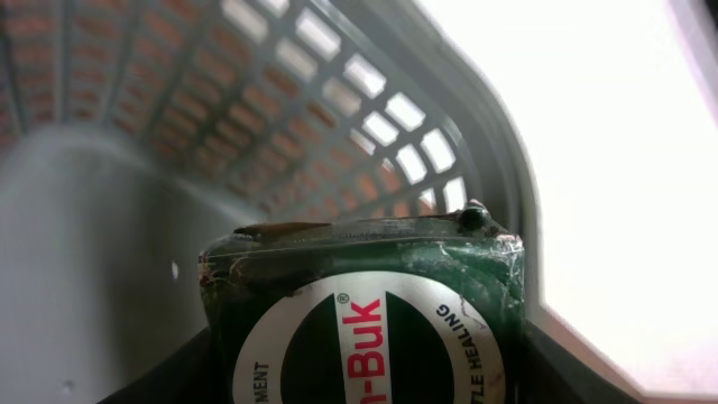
the spot at pixel [324, 310] vs the spot at pixel [647, 84] farther ... The spot at pixel [647, 84].
the spot at pixel [613, 94] vs the spot at pixel [301, 306] farther ... The spot at pixel [613, 94].
the spot at pixel [640, 33] vs the spot at pixel [228, 277] farther ... The spot at pixel [640, 33].
